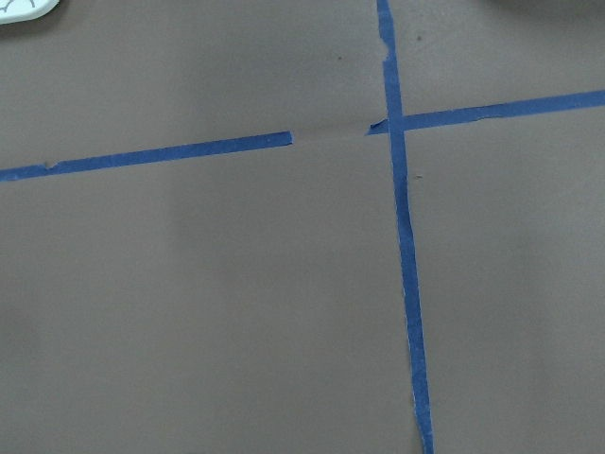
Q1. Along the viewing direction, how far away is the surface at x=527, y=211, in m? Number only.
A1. 0.279

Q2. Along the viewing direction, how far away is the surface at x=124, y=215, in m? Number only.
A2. 0.326

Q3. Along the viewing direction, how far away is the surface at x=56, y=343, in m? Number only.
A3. 0.327

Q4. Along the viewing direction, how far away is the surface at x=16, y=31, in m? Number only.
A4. 0.354

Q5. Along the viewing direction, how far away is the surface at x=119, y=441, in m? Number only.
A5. 0.313

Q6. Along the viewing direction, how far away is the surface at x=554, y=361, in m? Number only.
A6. 0.270

